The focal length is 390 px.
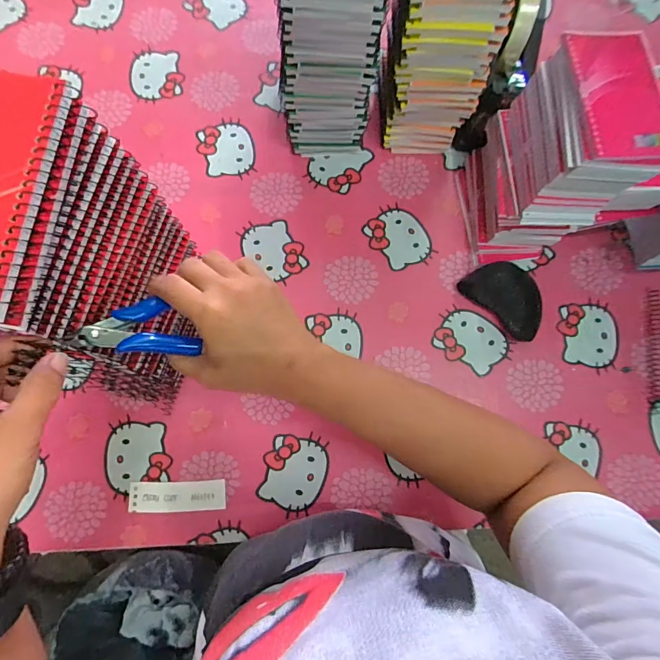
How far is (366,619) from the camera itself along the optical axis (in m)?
0.21

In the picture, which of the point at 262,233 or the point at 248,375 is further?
the point at 262,233

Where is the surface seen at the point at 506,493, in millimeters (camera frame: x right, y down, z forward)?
(131, 121, 287)

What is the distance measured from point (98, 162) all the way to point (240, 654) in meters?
0.31

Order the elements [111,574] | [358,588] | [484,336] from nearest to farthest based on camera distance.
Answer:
[358,588], [484,336], [111,574]

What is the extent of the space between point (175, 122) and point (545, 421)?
2.016ft

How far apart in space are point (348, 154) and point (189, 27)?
1.003ft

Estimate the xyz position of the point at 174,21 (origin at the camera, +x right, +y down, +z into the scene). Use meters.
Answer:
(-0.226, -0.446, 0.564)

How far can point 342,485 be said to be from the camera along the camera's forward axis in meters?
0.44

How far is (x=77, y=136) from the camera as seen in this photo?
0.22 metres

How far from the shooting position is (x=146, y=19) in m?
0.56

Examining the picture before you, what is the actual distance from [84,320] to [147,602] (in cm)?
108.8

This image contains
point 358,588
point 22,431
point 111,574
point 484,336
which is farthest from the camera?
point 111,574

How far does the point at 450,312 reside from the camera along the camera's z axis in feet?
1.60

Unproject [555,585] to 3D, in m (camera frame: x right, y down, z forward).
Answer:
(0.131, 0.149, 0.225)

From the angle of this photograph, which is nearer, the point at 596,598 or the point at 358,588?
the point at 596,598

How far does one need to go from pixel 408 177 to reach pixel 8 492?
0.52 m

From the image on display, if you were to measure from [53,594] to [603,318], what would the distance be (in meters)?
1.41

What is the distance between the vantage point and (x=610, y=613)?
0.19 metres

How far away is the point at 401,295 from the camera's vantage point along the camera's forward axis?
0.49 meters

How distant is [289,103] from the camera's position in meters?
0.45

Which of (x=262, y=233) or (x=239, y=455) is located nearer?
(x=239, y=455)

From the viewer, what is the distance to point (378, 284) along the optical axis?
490 millimetres
